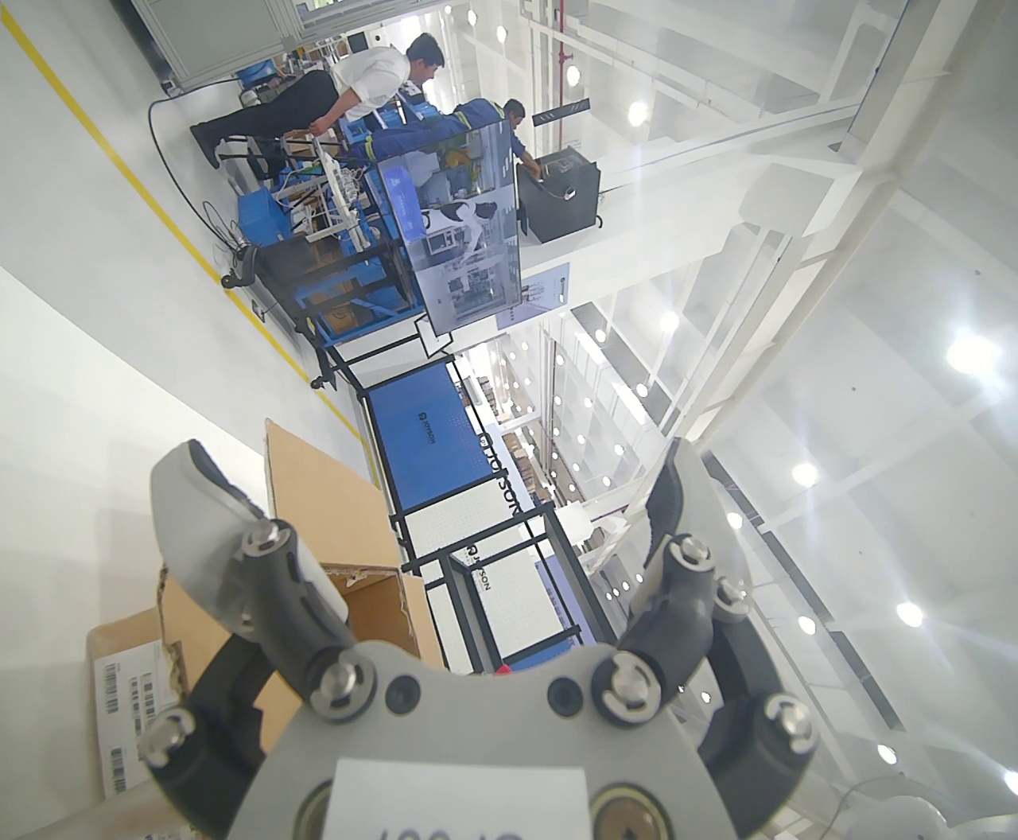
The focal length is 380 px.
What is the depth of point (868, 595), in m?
6.401
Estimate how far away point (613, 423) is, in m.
7.660
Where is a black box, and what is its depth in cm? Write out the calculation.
Position in the image: (553, 217)
Edge pixels: (548, 155), (575, 230)
Apparent size = √((575 - 548)² + (230 - 155)²) = 80 px
Real size ≈ 71.0 cm
Distance = focal length · real size / apparent size = 380 · 71.0 / 80 = 337.2 cm
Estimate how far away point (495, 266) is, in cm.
287.3
